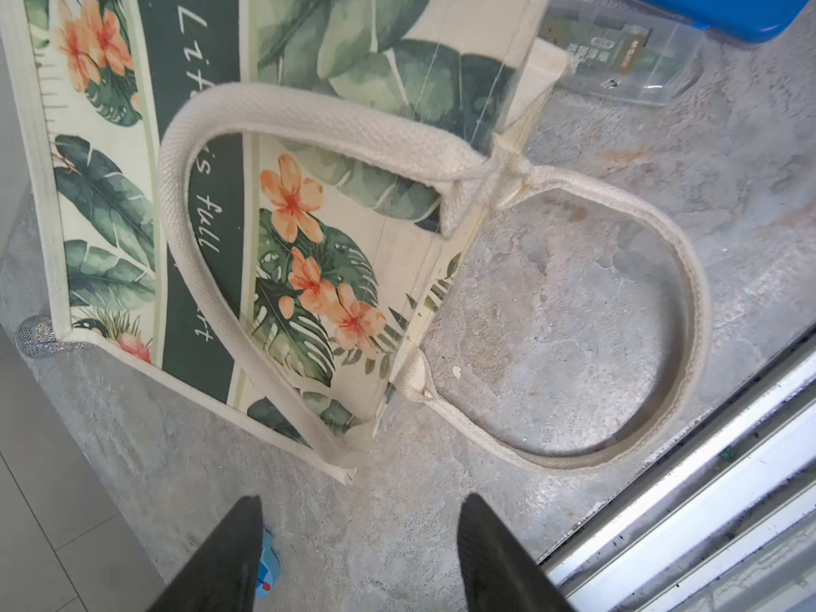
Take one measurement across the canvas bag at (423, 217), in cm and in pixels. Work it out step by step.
Actual span ≈ 40.1 cm
Edge pixels: (38, 217), (664, 217)
Span in pixels = 664 - 38 = 626 px
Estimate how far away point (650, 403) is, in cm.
24.5
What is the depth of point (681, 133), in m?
0.232
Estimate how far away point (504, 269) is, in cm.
27.5
